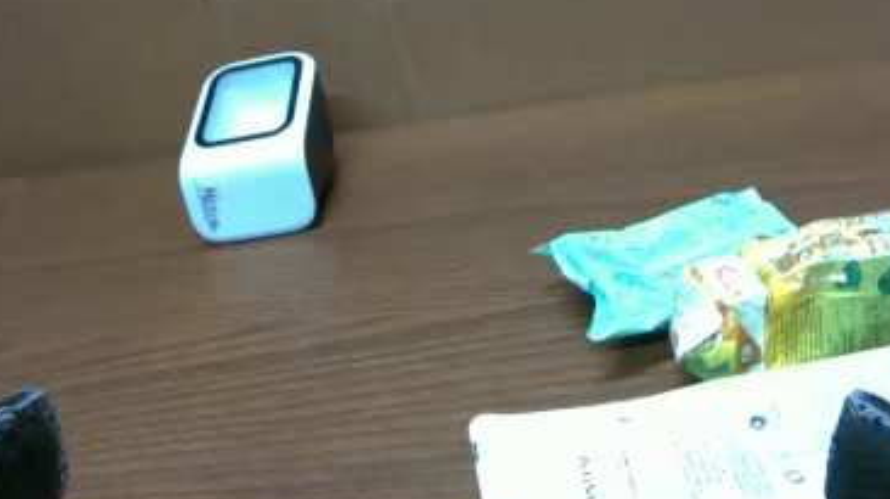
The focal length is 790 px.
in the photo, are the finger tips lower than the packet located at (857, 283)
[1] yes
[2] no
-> 1
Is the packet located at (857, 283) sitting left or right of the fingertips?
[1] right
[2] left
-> 1
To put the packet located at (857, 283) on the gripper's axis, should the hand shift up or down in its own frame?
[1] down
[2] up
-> 1
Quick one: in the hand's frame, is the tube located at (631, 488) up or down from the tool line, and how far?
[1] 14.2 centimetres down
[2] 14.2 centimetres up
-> 1
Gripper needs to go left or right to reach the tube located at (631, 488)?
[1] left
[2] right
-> 2
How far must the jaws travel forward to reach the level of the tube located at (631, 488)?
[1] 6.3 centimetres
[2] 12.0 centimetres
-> 2
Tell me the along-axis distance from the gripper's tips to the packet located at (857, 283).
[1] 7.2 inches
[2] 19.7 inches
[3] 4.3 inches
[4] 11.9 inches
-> 1
